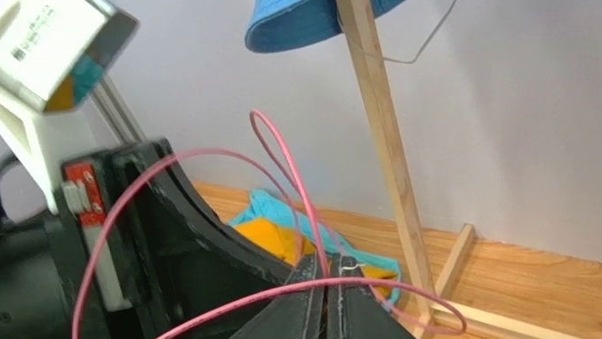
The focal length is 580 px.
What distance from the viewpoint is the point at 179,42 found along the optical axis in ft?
2.51

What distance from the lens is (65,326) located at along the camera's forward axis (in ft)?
0.63

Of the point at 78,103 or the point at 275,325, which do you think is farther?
the point at 78,103

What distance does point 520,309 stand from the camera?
0.65 m

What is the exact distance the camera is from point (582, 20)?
1.577ft

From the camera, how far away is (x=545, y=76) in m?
0.53

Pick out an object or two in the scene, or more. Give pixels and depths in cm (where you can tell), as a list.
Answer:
- wooden stand (378, 109): 45.0 cm
- pink cable (286, 165)

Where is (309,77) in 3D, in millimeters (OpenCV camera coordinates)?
(11, -108, 691)

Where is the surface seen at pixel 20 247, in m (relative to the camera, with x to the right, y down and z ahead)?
(-0.098, 0.028, 0.203)

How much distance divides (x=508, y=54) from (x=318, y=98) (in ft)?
0.80

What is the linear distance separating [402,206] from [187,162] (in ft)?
1.75

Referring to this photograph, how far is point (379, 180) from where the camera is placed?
2.503 ft

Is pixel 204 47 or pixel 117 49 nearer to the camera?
pixel 117 49

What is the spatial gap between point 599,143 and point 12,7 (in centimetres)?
53.4

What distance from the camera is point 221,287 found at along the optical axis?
0.21 m

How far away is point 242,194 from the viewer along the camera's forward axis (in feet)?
3.10

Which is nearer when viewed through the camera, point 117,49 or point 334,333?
point 334,333

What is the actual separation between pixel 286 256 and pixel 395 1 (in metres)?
0.36
